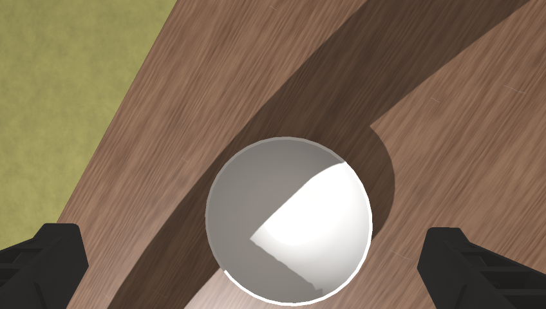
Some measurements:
1. Order the bowl at [288, 221] and the spot at [16, 150] by distance to the camera: which is closest?
the bowl at [288, 221]
2. What distance is the spot at [306, 190] from the camera at in centimeters?
42.6 cm
3. How far is the spot at [454, 9] from me, looking through this camera in centimeters?
39.4 cm
